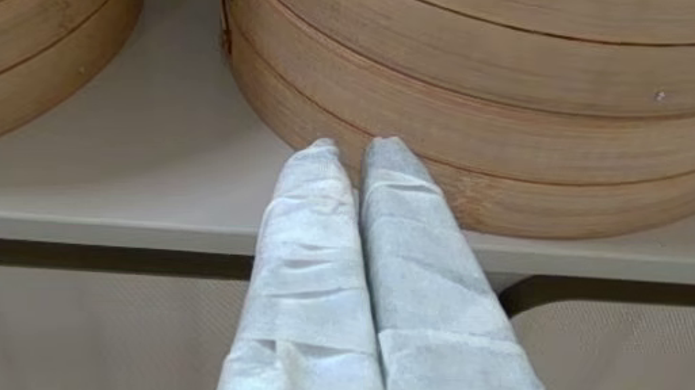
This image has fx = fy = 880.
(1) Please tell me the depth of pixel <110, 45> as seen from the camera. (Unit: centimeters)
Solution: 35.4
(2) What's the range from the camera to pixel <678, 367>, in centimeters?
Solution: 30.7
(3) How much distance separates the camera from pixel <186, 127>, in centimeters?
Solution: 32.8
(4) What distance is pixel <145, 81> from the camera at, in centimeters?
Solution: 34.6
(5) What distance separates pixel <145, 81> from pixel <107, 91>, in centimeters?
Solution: 1.5
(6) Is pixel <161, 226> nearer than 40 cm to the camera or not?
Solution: yes
